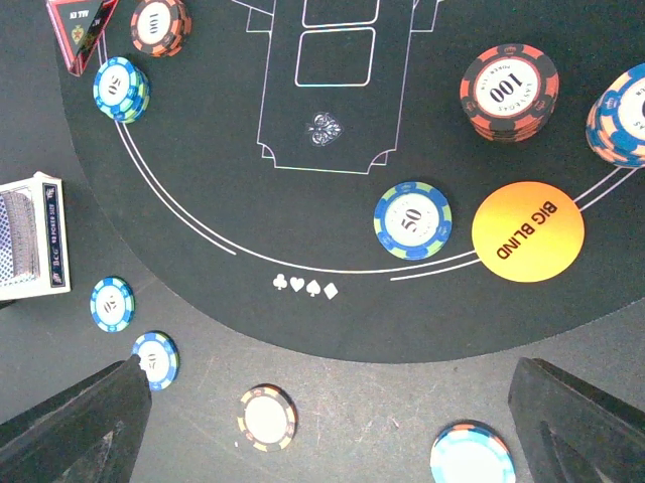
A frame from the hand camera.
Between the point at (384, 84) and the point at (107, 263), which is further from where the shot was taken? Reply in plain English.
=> Ranking the point at (107, 263) and the point at (384, 84) by depth, the farther comes out as the point at (107, 263).
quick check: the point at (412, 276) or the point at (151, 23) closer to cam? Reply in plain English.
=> Of the two, the point at (412, 276) and the point at (151, 23), the one nearest the camera is the point at (412, 276).
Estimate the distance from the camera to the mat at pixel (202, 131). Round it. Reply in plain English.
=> The z-distance from the camera to the mat at pixel (202, 131) is 0.26 m.
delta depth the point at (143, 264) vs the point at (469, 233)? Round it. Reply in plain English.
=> The distance from the camera to the point at (143, 264) exceeds that to the point at (469, 233) by 0.08 m.
